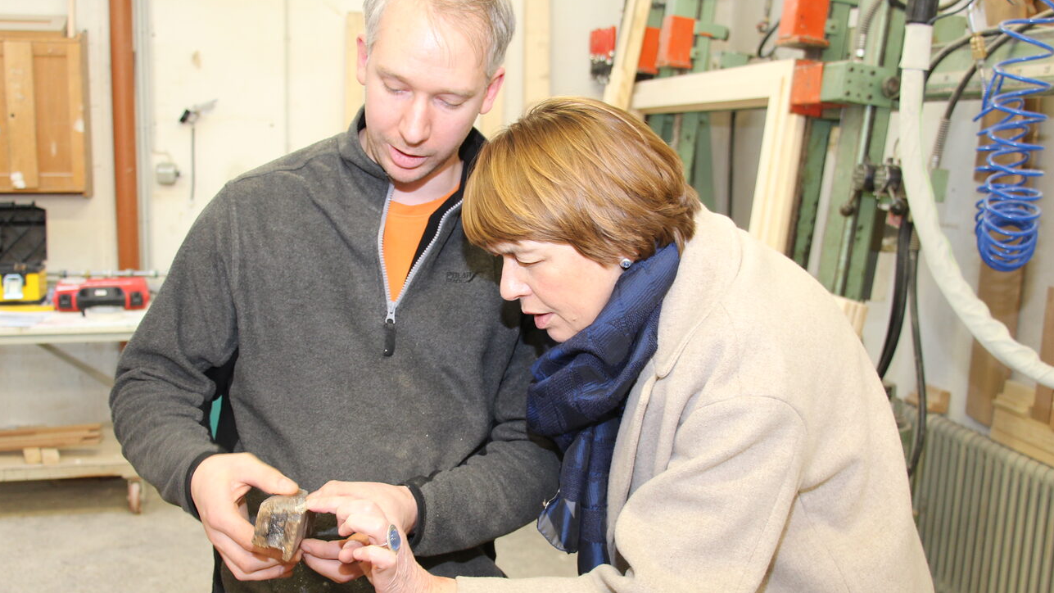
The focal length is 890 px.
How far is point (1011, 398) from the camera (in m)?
2.639
